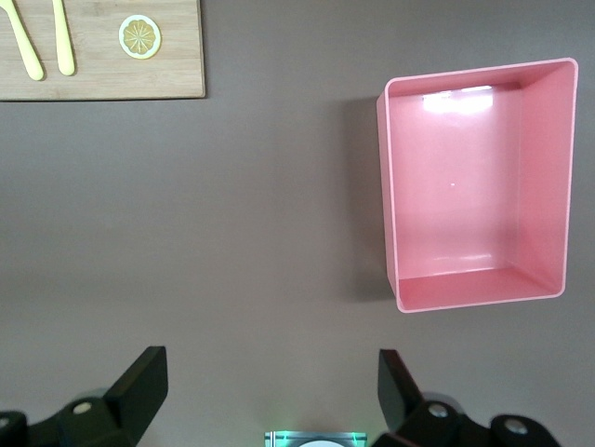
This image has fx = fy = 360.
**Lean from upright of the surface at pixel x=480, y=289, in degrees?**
3

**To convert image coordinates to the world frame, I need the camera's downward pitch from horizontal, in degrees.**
77

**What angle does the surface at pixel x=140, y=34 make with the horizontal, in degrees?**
0

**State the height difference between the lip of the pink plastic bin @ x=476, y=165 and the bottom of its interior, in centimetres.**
9.6

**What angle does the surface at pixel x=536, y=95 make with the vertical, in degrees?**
2

